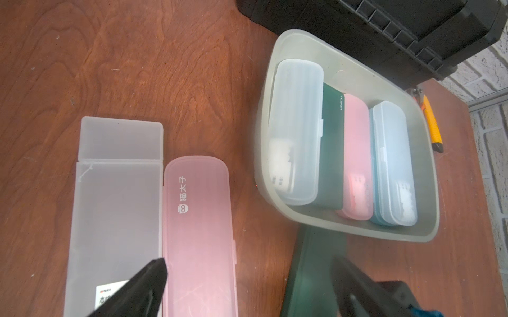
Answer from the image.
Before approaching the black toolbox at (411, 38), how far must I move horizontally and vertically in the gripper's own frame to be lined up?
10.1 inches to the right and 5.0 inches up
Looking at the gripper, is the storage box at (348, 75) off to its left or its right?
right
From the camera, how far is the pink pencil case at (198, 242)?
7.7 inches
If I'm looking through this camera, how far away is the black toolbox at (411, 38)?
11.1 inches
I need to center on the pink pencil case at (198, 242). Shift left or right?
left
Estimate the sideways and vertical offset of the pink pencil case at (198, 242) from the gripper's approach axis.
2.2 inches to the left and 2.9 inches down
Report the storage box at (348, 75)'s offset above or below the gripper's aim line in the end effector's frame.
3.0 inches up
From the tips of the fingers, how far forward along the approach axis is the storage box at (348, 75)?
11.3 inches
